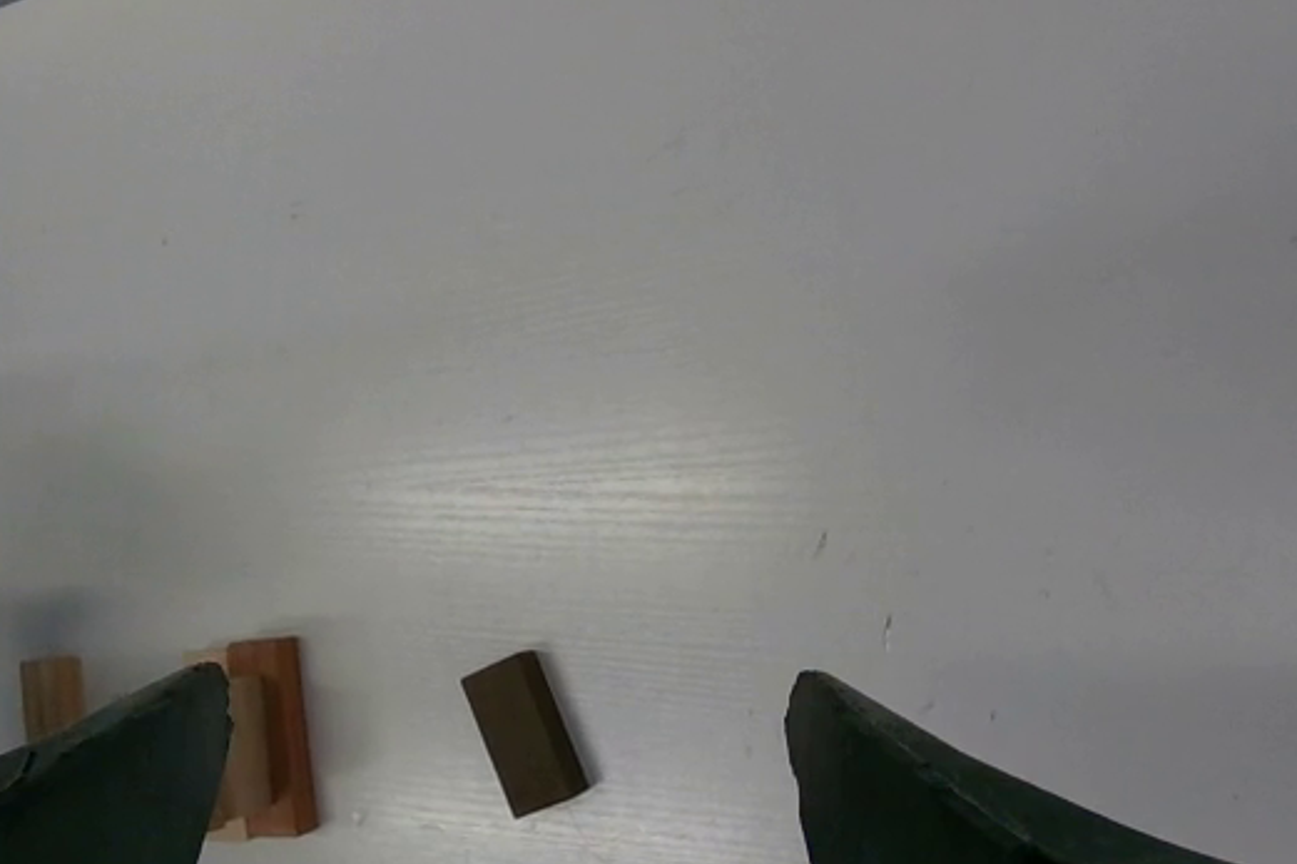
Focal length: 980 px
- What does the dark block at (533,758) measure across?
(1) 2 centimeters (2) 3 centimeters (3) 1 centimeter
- (2) 3 centimeters
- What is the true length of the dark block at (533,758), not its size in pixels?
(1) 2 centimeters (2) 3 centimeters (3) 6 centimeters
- (3) 6 centimeters
